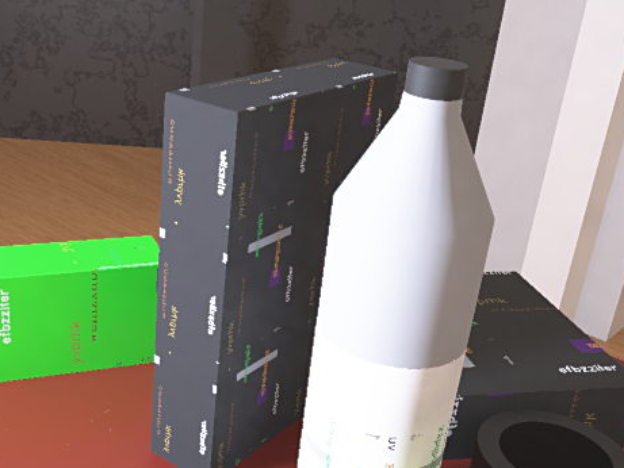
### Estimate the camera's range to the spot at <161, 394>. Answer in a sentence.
In this image, the depth of the spot at <161, 394> is roughly 58.9cm.

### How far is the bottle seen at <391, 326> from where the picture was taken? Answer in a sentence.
From the lens, the bottle seen at <391, 326> is about 45.6cm away.

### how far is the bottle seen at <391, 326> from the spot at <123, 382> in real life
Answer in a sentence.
A straight line from the spot at <123, 382> to the bottle seen at <391, 326> would be 31.8cm long.

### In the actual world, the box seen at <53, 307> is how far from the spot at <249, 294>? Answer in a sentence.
The distance separating the box seen at <53, 307> and the spot at <249, 294> is roughly 20.0cm.

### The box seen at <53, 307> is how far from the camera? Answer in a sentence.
The box seen at <53, 307> lies at roughly 66.5cm from the camera.

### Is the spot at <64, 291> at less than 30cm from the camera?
no

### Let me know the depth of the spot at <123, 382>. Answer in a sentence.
The camera sees the spot at <123, 382> at a depth of 69.4cm.

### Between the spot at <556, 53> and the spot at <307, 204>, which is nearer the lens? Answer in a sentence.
Weighing the spot at <307, 204> against the spot at <556, 53> for camera distance, the nearer is the spot at <307, 204>.

